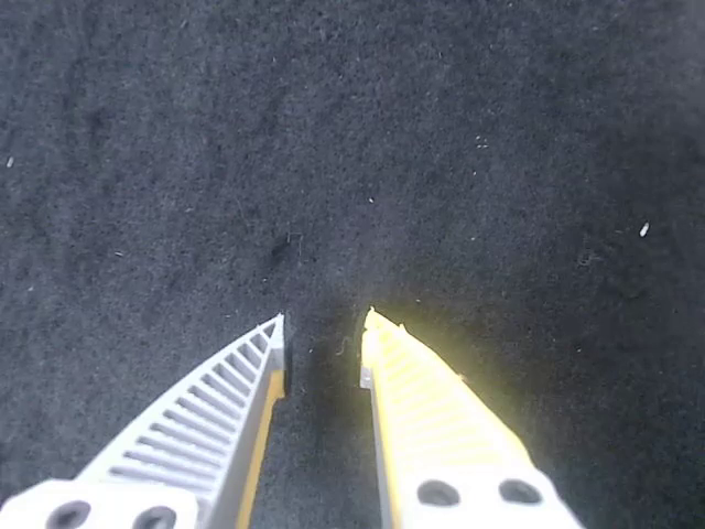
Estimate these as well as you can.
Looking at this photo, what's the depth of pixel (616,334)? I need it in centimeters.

About 13.8 cm

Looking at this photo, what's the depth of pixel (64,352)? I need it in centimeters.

About 14.1 cm

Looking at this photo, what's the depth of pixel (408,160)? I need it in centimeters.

About 14.0 cm

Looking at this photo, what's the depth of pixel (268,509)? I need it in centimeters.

About 13.7 cm

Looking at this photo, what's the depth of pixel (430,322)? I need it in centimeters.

About 13.8 cm

